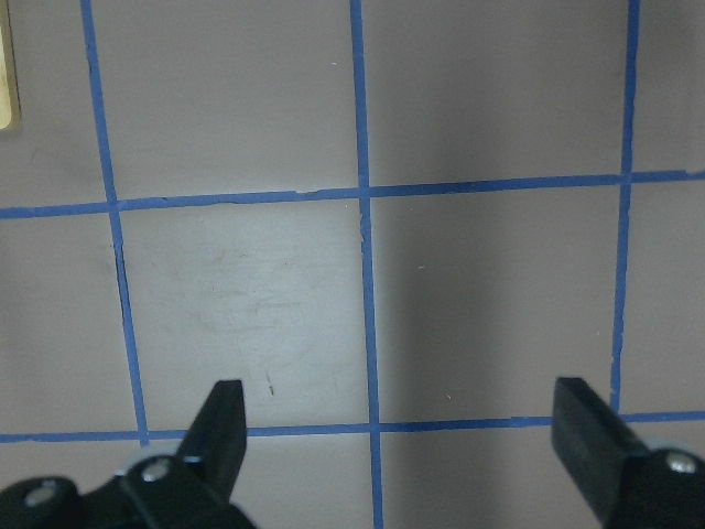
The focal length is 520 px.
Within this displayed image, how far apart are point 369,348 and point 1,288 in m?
0.366

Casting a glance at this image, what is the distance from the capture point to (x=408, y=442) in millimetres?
524

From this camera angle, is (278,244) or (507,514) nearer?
(278,244)

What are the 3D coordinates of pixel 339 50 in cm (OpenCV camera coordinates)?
(-1.9, -18.7, 45.4)

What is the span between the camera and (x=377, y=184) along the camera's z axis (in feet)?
1.560

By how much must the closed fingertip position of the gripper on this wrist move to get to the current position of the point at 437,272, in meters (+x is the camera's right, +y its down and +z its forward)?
(0.061, -0.029, 0.331)

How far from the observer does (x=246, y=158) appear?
1.555ft

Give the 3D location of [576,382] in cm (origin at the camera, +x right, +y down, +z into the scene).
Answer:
(5.7, 3.2, 13.7)

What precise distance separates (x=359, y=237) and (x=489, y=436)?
0.242 metres

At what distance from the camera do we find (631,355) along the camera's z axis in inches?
19.72

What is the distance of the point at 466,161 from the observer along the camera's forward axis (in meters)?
0.470

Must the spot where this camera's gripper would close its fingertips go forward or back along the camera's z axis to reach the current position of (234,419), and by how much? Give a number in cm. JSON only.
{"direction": "back", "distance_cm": 2.6}

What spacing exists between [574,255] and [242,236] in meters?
0.313

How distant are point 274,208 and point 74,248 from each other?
19.8cm

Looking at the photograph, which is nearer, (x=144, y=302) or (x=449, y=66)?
(x=449, y=66)

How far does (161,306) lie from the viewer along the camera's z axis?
1.650 feet

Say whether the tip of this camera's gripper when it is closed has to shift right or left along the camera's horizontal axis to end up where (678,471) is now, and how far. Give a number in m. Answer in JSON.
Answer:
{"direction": "right", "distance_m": 0.047}

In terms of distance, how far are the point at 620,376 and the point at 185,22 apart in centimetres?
52.4

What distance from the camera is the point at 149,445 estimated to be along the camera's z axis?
52.9 cm

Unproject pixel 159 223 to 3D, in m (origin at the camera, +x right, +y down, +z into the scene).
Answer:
(-0.191, -0.037, 0.487)

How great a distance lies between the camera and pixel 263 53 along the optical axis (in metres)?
0.456

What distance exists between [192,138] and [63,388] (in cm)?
28.8

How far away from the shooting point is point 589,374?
50.6 cm

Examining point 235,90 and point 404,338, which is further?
point 404,338

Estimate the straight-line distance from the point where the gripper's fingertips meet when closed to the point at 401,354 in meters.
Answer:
0.352
